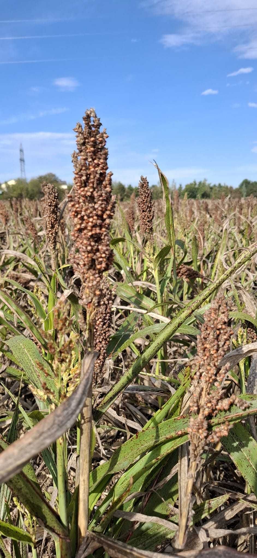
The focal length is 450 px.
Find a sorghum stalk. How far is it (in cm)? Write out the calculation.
Location: (89, 259)
Edge pixels: (79, 540), (93, 109)
Span in pixels = √((93 - 79)² + (540 - 109)²) = 431 px
Physical span ≈ 48.1 cm
Depth = focal length × physical span / span in pixels = 450 × 48.1 / 431 = 50.2 cm
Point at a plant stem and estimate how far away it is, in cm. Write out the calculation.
Location: (84, 466)
Edge pixels: (79, 545), (91, 382)
Span in pixels = √((91 - 79)² + (545 - 382)²) = 163 px
Physical span ≈ 19.8 cm
Depth = focal length × physical span / span in pixels = 450 × 19.8 / 163 = 54.7 cm
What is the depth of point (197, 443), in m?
0.520
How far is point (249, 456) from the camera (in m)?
0.645
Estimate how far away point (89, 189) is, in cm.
49.2
